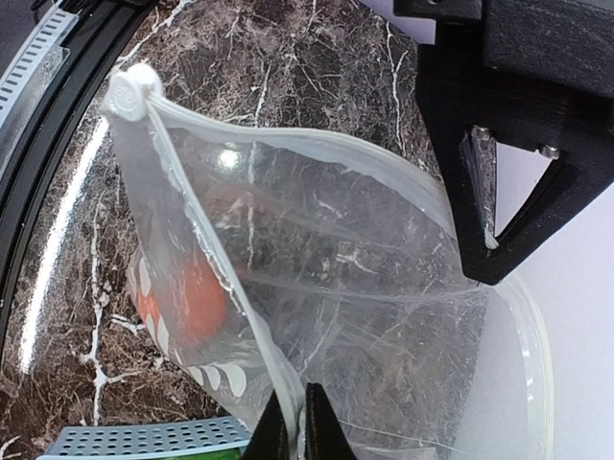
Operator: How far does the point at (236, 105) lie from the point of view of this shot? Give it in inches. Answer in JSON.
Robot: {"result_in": 14.7}
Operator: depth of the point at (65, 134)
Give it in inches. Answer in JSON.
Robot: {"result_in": 11.0}
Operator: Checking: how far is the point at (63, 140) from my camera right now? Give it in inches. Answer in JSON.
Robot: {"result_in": 11.0}
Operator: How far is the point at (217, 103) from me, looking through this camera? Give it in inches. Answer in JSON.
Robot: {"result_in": 14.3}
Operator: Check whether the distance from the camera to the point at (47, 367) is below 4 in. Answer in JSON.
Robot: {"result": false}
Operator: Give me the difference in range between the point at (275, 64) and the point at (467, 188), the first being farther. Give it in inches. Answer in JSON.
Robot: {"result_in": 12.3}
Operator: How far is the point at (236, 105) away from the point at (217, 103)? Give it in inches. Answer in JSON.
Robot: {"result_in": 0.9}
